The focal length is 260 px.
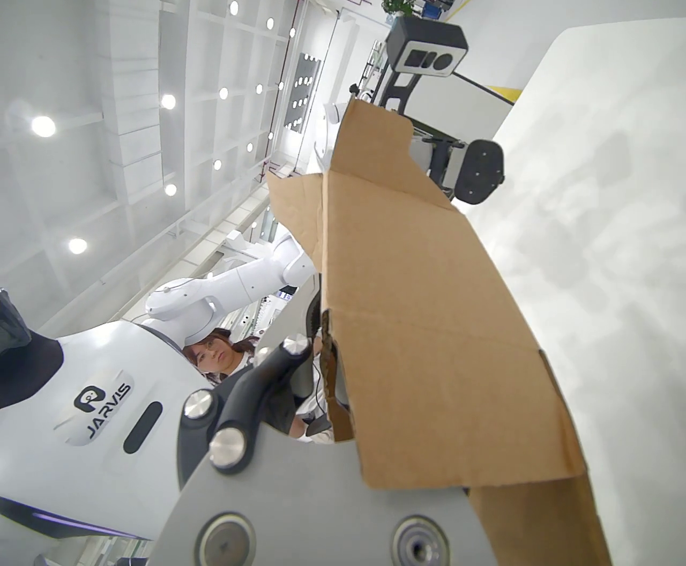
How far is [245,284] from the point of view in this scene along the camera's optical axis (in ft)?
1.787

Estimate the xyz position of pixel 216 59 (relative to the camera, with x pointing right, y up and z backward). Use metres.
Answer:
(-2.158, 3.628, -4.328)

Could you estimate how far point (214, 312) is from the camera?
551mm

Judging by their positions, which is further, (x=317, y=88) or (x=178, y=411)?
(x=317, y=88)

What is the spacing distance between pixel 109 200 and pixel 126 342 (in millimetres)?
4967

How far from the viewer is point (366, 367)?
0.061 m

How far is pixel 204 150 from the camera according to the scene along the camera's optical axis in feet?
16.273

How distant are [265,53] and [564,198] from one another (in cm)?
693.1

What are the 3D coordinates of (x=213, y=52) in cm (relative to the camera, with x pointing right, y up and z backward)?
(-219.3, 369.7, -424.6)

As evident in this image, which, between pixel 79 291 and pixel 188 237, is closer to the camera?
pixel 79 291

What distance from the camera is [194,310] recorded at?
1.711 feet

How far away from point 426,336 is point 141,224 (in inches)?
221.41

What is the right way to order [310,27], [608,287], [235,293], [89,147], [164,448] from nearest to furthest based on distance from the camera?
1. [608,287]
2. [164,448]
3. [235,293]
4. [89,147]
5. [310,27]

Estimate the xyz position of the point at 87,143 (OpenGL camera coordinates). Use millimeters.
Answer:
(-3604, 1730, -3390)

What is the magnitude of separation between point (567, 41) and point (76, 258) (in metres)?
5.433

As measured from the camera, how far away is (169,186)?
4.637m

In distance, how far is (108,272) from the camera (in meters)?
3.991

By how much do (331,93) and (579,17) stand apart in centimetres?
525.2

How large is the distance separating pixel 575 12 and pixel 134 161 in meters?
5.361

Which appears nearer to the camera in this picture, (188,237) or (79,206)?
(79,206)

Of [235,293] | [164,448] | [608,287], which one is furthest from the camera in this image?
[235,293]

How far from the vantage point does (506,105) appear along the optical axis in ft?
3.770

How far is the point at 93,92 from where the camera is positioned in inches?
126.35
